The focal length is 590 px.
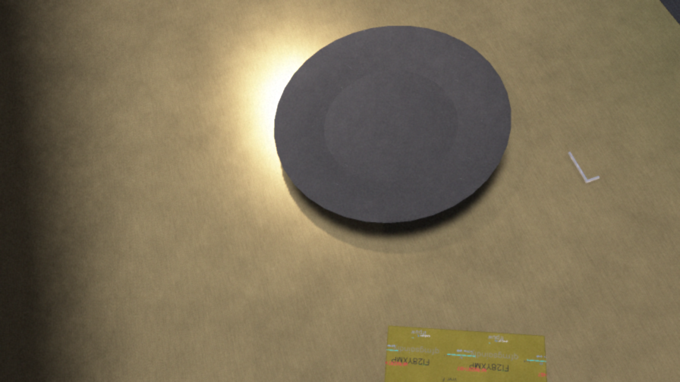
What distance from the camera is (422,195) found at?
2.037 ft

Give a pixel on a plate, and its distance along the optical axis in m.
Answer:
[392, 123], 0.678 m

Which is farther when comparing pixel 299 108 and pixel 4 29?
pixel 4 29

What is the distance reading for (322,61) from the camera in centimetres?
71.9

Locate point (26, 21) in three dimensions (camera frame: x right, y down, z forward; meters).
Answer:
(-0.455, -0.246, 0.853)

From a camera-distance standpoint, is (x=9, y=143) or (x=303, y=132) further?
(x=9, y=143)

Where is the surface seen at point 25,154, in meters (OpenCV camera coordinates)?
(-0.395, -0.046, 0.739)

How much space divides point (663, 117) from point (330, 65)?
0.38 m

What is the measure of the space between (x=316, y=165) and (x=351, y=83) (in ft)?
0.40

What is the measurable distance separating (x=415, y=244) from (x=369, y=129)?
0.15 meters

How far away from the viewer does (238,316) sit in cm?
60.1

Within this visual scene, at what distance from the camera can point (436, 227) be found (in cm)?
61.6

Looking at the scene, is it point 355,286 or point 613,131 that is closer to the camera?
point 355,286

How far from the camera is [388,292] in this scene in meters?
0.59

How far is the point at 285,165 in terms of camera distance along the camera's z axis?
0.65 metres

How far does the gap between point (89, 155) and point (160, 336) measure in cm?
25.9

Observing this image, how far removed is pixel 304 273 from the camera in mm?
612

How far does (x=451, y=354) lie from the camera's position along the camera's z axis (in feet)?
1.58
